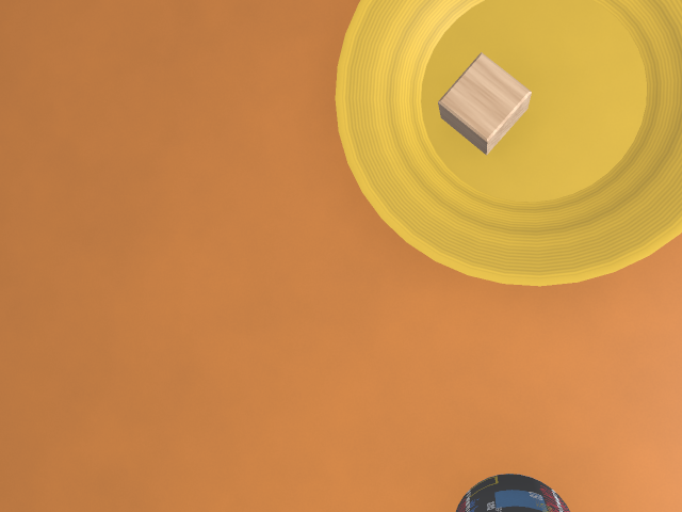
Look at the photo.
The plate seen at (x=554, y=162) sits 12.0 inches from the camera.
Pixel (x=273, y=118) and the block seen at (x=484, y=104) differ in depth, and the closer of them is the block seen at (x=484, y=104).
Pixel (x=426, y=460) has a depth from the camera of 12.3 inches.
The distance between the lens and pixel (x=97, y=406) is 13.6 inches.
From the lens, pixel (x=517, y=180) is about 12.1 inches away.
A straight line from the block seen at (x=484, y=104) to the plate seen at (x=554, y=162) would be 1.8 inches long.
Judging by eye, pixel (x=420, y=356) is 12.4 inches from the camera.
Pixel (x=455, y=245) appears at a camera distance of 11.8 inches.
